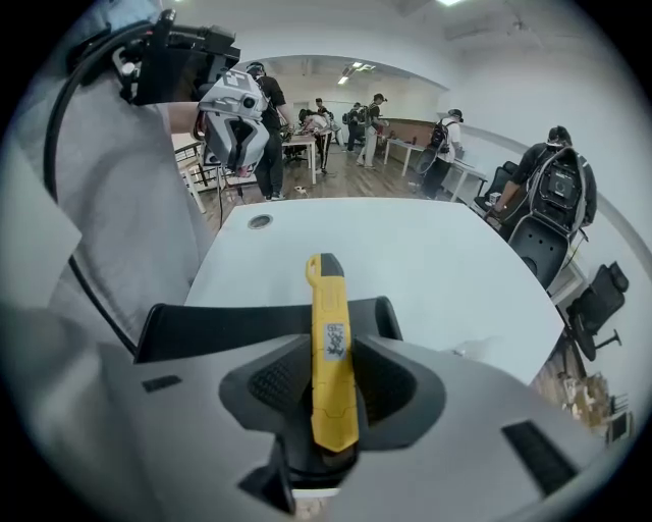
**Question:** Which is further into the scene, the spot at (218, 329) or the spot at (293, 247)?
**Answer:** the spot at (293, 247)

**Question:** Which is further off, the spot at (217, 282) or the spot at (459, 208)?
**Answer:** the spot at (459, 208)

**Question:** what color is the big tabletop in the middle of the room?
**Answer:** it's white.

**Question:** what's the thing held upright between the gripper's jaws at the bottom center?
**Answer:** it's a utility knife with a label stuck on it.

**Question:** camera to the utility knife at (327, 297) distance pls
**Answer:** ~0.111 meters

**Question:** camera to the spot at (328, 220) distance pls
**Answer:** ~0.366 meters

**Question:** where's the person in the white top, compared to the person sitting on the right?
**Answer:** to their left, further back

